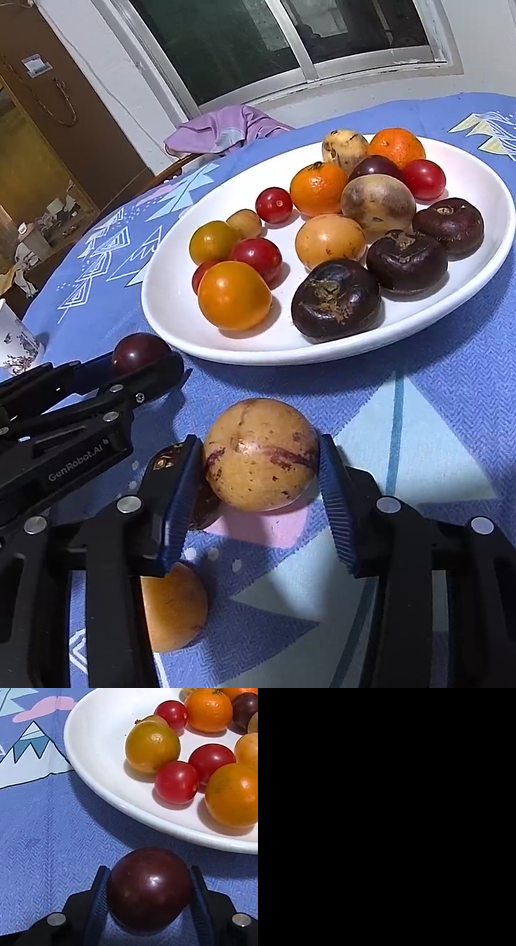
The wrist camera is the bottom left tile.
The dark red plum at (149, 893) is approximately 40 mm in width.
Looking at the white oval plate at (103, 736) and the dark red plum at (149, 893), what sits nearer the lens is the dark red plum.
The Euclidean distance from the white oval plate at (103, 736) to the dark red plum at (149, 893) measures 145 mm.
